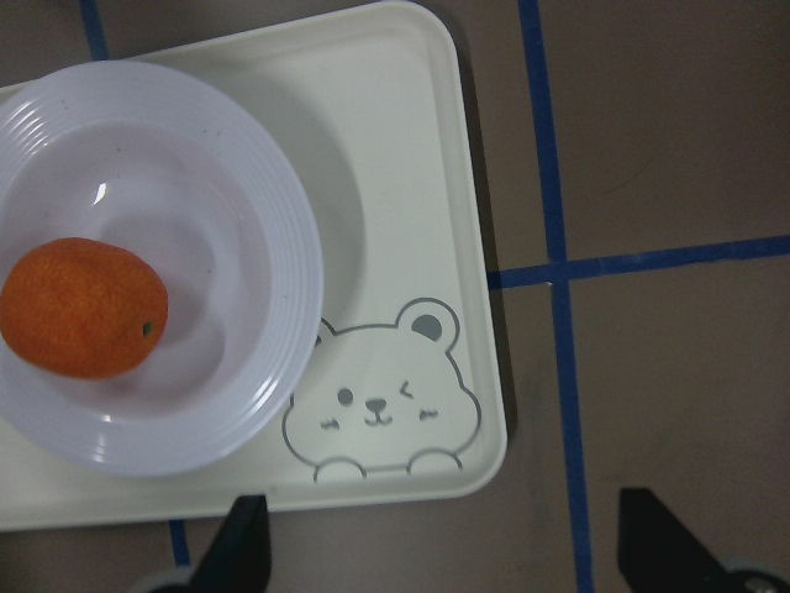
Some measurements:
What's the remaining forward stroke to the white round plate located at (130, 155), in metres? roughly 0.157 m
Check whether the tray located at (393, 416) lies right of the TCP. nope
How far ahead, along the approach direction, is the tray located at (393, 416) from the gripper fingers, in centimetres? roughly 16.2 cm
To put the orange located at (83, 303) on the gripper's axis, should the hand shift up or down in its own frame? up
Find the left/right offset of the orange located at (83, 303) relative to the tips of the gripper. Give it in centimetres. left: 15.8 cm
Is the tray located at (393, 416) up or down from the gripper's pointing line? down
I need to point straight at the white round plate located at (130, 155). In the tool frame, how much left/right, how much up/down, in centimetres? left: 15.6 cm; up: 11.9 cm
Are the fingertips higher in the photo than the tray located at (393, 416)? nope
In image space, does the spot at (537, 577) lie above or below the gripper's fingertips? below
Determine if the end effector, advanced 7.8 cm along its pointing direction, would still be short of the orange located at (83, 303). yep
